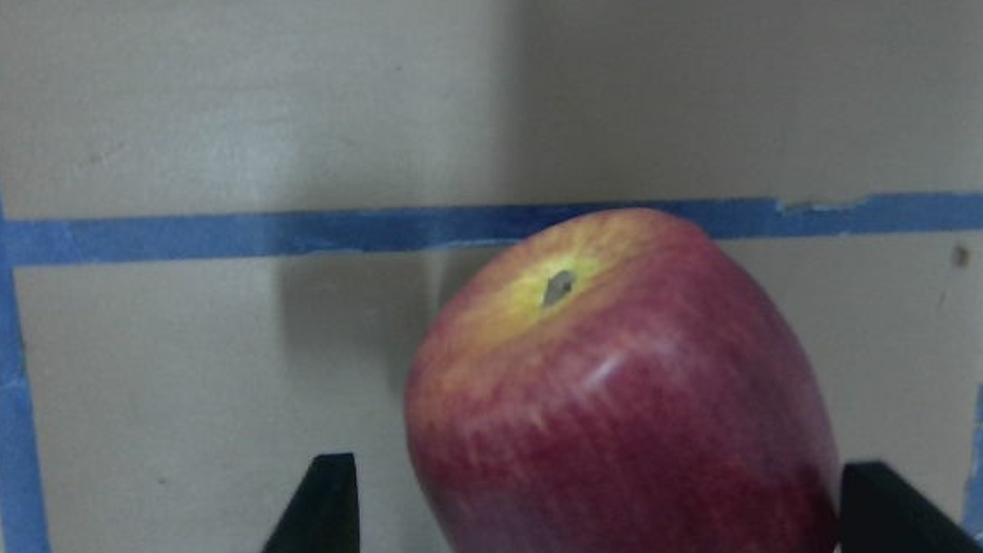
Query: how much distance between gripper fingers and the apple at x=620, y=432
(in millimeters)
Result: 37 mm
